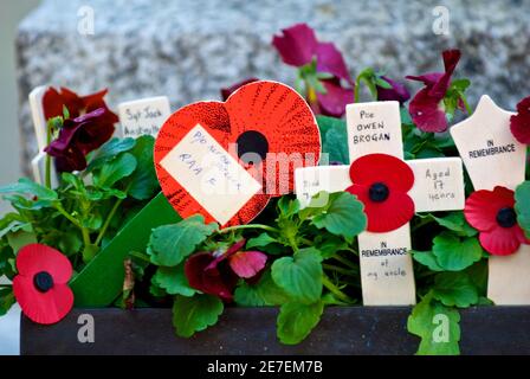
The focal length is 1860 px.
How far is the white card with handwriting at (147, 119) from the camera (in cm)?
125.1
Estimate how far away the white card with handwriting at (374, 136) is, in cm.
113.1
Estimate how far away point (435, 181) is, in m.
1.131
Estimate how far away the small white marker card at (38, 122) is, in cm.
126.0
